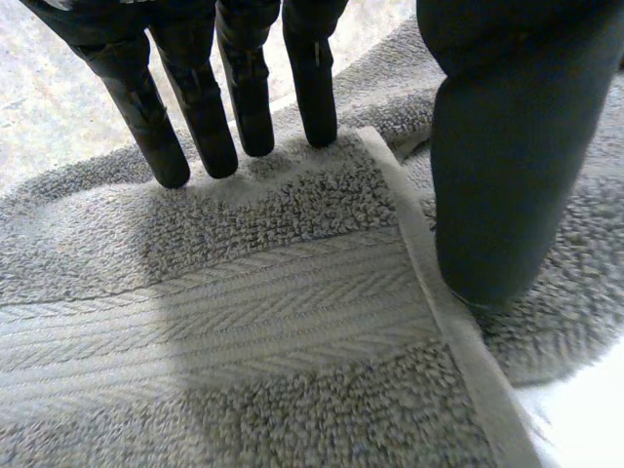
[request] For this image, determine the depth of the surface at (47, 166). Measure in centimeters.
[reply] 57.6 centimeters.
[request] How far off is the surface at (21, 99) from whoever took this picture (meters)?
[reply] 0.541 meters.
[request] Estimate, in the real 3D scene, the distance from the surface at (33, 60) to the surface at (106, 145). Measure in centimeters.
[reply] 14.1 centimeters.
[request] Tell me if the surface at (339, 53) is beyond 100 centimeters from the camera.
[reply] No.
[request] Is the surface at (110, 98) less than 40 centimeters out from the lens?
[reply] No.
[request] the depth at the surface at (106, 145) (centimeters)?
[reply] 60.7 centimeters.
